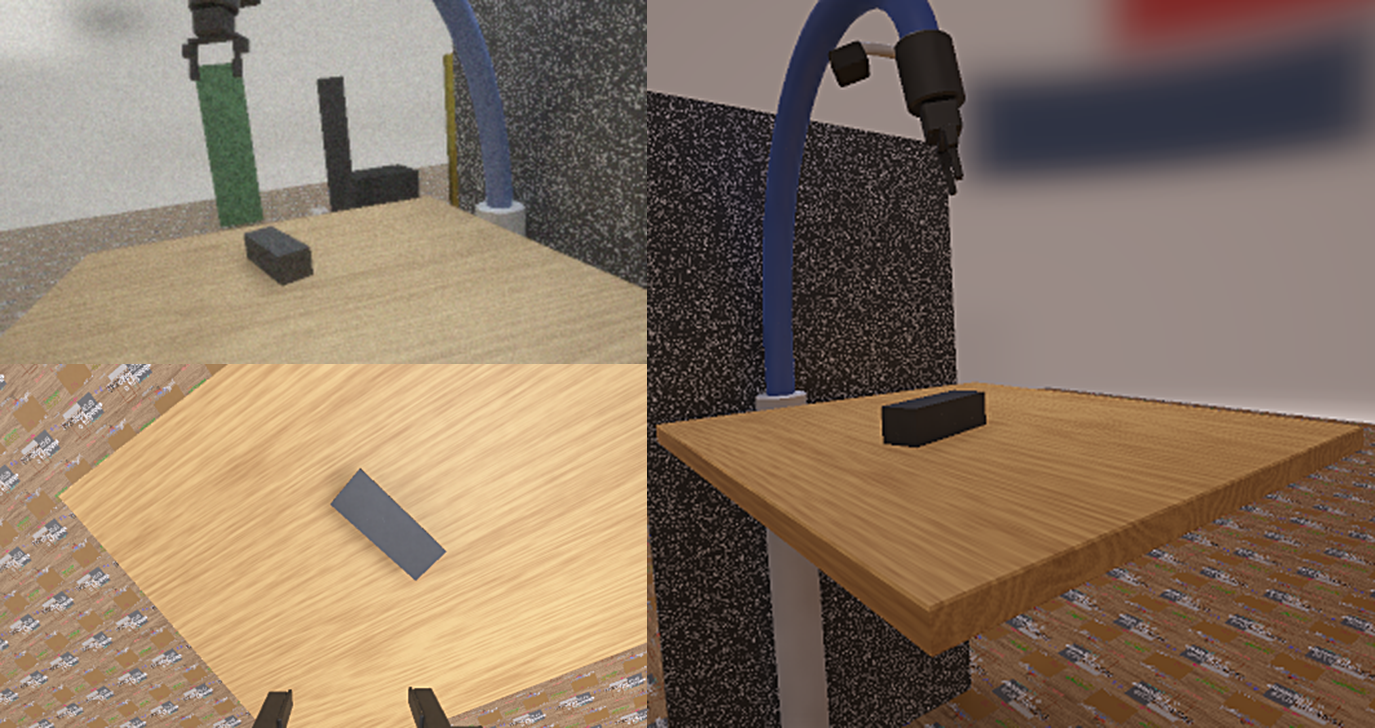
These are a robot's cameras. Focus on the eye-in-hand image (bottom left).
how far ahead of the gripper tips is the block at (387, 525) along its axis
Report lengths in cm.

25.5 cm more.

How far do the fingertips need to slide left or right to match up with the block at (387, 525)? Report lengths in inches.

Should be 2.0 in to the right.

